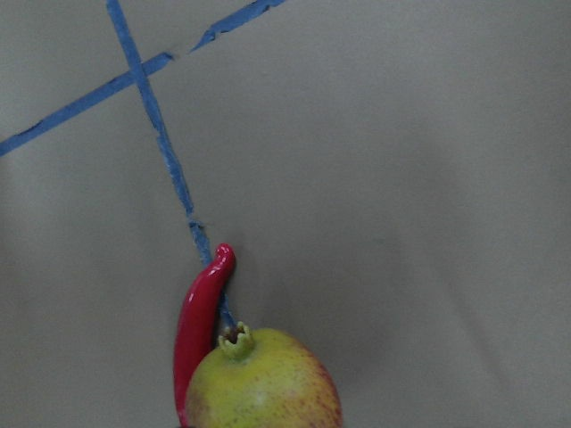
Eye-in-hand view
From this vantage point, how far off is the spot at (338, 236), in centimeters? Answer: 25cm
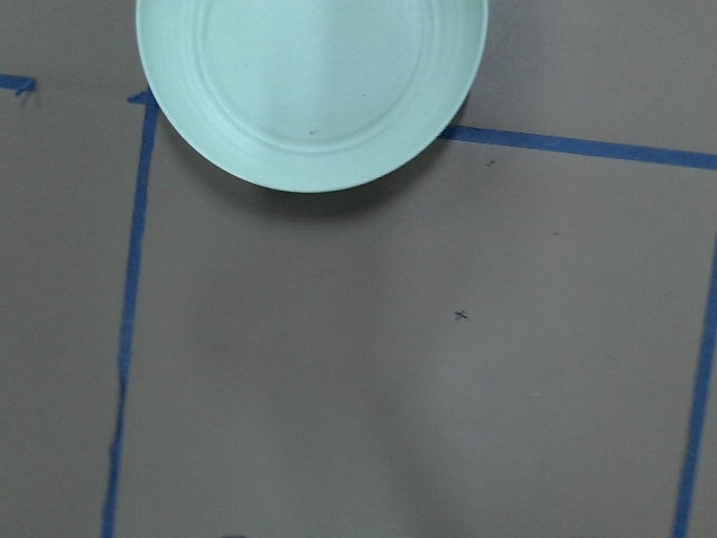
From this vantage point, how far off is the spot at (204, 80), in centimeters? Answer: 36cm
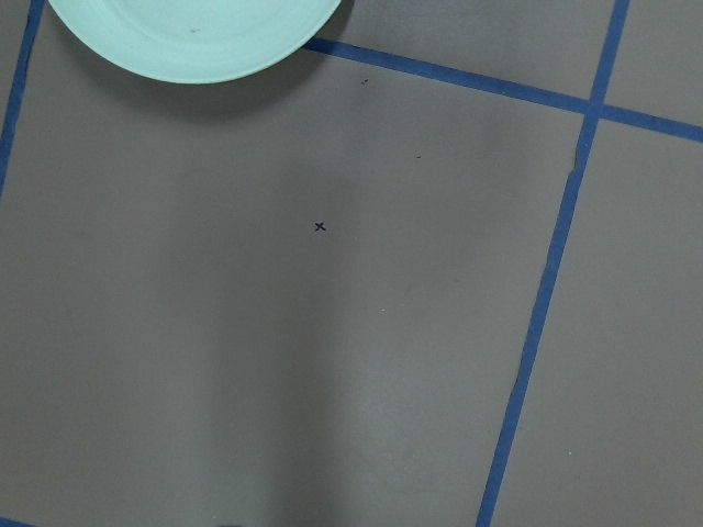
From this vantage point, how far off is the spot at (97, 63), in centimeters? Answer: 36cm
